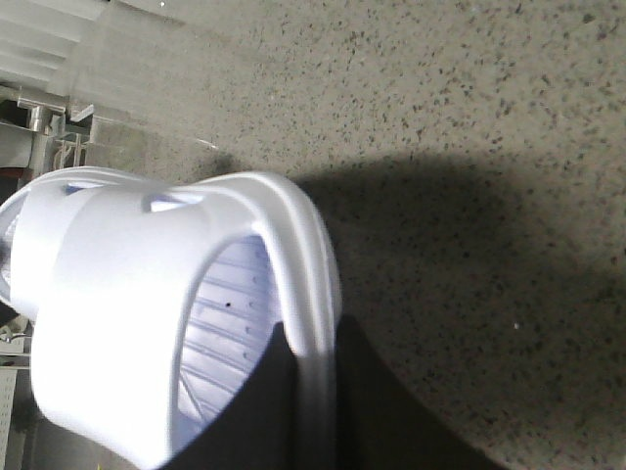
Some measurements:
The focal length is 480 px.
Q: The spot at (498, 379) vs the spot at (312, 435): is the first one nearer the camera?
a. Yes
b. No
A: b
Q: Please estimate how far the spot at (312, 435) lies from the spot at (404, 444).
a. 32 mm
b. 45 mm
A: a
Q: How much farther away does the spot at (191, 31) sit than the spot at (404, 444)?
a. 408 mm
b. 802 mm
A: a
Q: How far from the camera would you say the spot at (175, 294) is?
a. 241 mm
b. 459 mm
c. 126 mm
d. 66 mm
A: c
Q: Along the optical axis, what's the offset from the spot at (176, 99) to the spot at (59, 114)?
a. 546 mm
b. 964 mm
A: a
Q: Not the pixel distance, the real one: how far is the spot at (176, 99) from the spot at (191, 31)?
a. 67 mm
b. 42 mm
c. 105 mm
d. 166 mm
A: a
